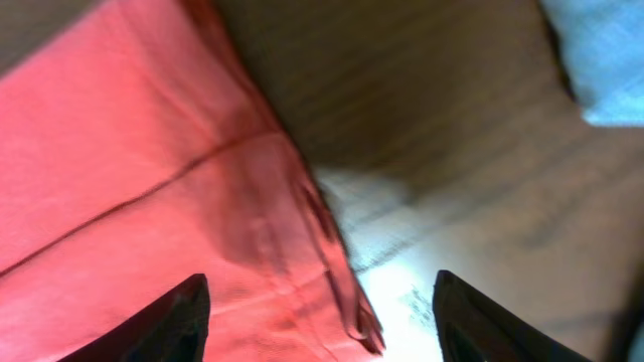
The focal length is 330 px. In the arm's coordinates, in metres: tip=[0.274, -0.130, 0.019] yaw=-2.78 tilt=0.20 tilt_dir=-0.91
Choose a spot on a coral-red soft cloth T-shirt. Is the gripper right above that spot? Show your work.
Coral-red soft cloth T-shirt: at (157, 190)
Spot straight below the gripper: (324, 249)
Gap right in the image: about -0.067 m
Gap up in the image: about 0.021 m
Image right, in the arm's axes = (cos(yaw), sin(yaw)) = (cos(-2.78), sin(-2.78)) = (-0.935, -0.354)
Image up, in the arm's axes = (-sin(yaw), cos(yaw)) = (0.354, -0.935)
Move = gap right * image right + gap up * image up = -0.067 * (-0.935, -0.354) + 0.021 * (0.354, -0.935) = (0.070, 0.004) m
New position = tip + move = (0.274, -0.130) + (0.070, 0.004) = (0.344, -0.126) m
Distance to move = sqrt(0.070^2 + 0.004^2) = 0.070 m
Lined up (within 0.02 m)? 0.070 >= 0.02, so no
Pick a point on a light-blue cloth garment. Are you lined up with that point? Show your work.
Light-blue cloth garment: at (598, 24)
Spot straight below the gripper: (324, 249)
Gap right in the image: about 0.071 m
Gap up in the image: about 0.076 m
Image right, in the arm's axes = (cos(yaw), sin(yaw)) = (cos(-2.78), sin(-2.78)) = (-0.935, -0.354)
Image up, in the arm's axes = (-sin(yaw), cos(yaw)) = (0.354, -0.935)
Move = gap right * image right + gap up * image up = 0.071 * (-0.935, -0.354) + 0.076 * (0.354, -0.935) = (-0.039, -0.096) m
New position = tip + move = (0.274, -0.130) + (-0.039, -0.096) = (0.235, -0.226) m
Distance to move = sqrt((-0.039)^2 + (-0.096)^2) = 0.104 m
Lined up (within 0.02 m)? 0.104 >= 0.02, so no
